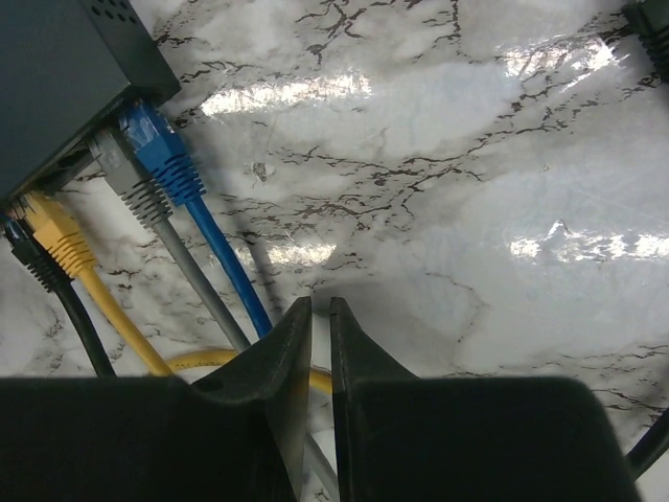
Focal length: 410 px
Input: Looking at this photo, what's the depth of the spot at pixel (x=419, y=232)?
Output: 13.5 centimetres
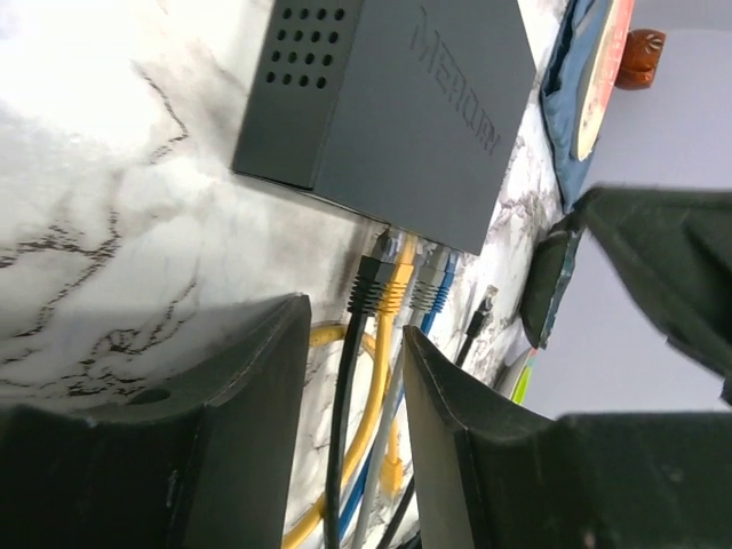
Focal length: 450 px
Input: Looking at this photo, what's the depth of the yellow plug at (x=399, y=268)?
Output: 17.4 centimetres
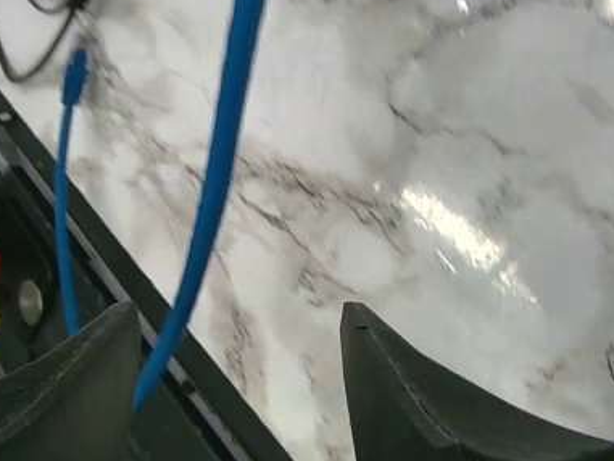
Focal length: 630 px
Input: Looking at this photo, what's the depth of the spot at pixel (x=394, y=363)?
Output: 10.4 centimetres
